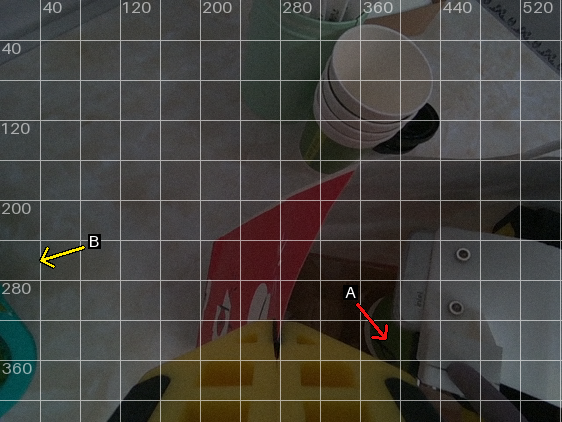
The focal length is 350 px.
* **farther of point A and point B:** point B
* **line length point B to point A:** 0.323 meters
